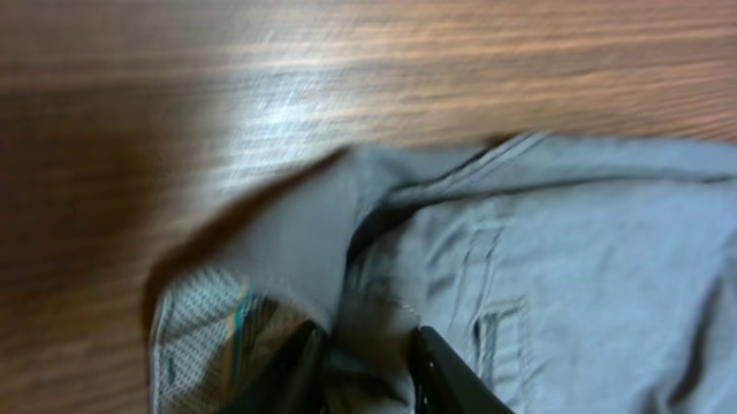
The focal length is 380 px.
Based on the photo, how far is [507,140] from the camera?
139 millimetres

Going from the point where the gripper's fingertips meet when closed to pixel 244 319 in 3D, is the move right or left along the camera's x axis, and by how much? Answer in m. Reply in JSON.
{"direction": "left", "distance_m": 0.033}

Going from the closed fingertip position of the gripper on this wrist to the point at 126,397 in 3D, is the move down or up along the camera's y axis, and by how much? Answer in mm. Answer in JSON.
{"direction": "down", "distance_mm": 17}

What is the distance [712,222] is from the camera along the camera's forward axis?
186 millimetres

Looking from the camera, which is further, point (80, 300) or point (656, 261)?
point (656, 261)

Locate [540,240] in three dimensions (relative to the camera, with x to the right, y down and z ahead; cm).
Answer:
(6.4, 1.2, 13.9)

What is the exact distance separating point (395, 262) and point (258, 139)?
5.2cm

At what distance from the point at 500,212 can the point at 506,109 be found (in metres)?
0.038

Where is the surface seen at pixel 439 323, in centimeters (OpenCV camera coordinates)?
(2.3, 3.9, 12.6)

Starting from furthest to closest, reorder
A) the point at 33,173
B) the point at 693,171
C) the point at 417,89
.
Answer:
the point at 693,171 > the point at 417,89 > the point at 33,173

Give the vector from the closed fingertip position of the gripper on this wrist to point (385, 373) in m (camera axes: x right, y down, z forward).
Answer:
(0.005, 0.009, 0.001)

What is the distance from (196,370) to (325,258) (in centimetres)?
4.6

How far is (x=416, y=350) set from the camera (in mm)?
91

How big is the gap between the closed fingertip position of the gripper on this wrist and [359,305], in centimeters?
1.2

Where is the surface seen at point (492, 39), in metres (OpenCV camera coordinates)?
(0.043, -0.059, 0.130)

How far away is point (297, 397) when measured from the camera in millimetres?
70

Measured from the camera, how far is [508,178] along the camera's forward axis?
0.452 ft

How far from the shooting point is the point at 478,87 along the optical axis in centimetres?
13.1

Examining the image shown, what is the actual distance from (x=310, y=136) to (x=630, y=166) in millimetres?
141

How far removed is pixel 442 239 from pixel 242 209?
6.3cm

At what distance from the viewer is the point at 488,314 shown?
0.133m

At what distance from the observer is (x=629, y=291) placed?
16.4cm

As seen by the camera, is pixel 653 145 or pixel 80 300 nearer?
pixel 80 300

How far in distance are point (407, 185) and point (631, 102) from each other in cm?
12.2

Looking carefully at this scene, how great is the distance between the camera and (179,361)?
0.099m

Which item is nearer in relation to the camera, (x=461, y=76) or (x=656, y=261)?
(x=461, y=76)

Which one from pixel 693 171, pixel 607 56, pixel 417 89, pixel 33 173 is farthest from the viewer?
pixel 693 171
